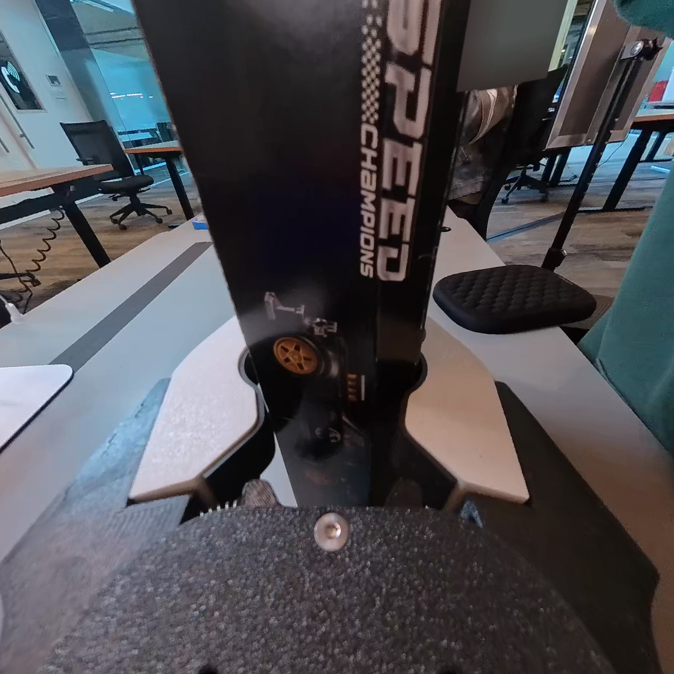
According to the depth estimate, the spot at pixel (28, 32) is 383 cm from the camera.
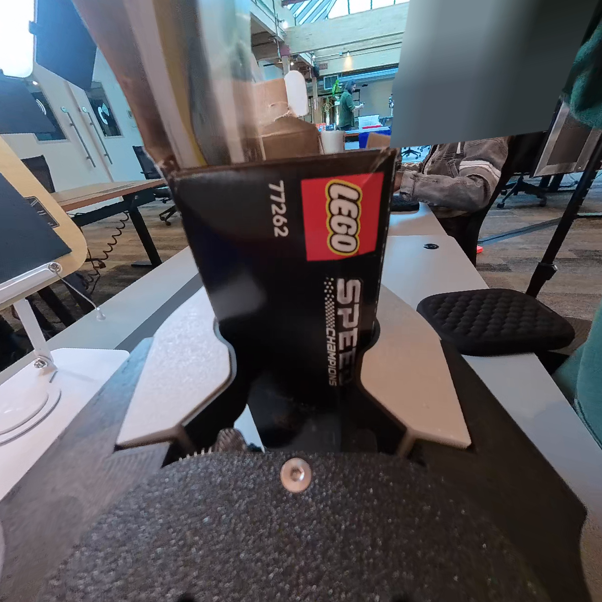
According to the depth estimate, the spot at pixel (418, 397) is 7 cm from the camera.
